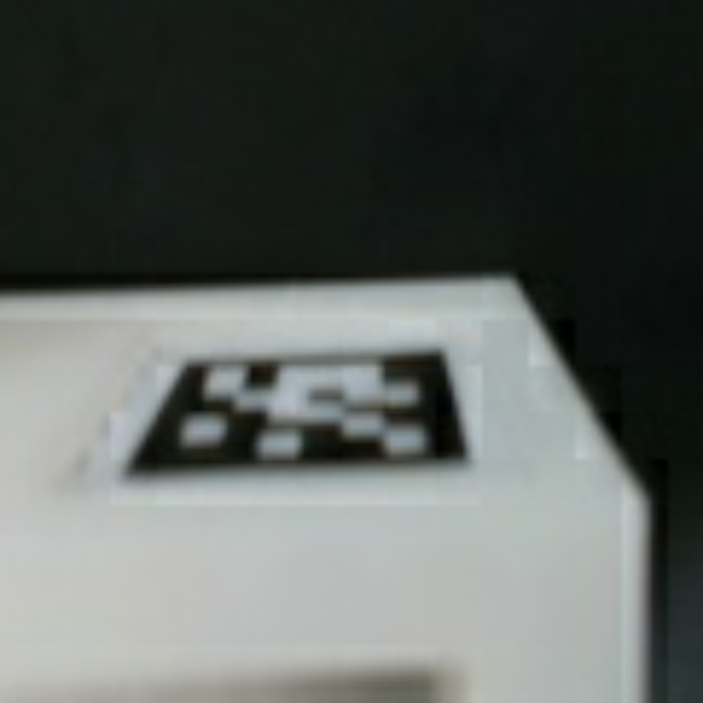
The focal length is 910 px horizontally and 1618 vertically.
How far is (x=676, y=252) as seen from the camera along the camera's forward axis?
8.6 centimetres

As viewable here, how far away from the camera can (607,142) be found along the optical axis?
85 millimetres

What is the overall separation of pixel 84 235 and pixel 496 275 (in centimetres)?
4.0

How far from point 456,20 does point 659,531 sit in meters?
0.035

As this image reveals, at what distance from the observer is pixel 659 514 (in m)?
0.089

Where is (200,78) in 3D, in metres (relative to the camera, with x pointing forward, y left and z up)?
(0.087, 0.014, 0.014)

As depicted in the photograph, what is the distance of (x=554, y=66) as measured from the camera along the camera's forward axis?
0.277 ft

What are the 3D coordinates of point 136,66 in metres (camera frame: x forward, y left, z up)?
(0.087, 0.020, 0.015)

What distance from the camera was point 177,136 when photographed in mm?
88

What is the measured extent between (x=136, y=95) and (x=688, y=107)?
5.2 cm

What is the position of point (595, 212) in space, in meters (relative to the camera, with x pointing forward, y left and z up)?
(0.086, -0.023, 0.007)

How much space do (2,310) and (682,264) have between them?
64 mm

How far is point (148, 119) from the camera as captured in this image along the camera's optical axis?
0.088 meters

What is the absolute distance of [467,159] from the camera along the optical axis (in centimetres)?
8.6

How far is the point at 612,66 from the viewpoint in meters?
0.084

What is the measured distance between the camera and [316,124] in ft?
0.284

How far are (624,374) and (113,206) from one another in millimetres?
50
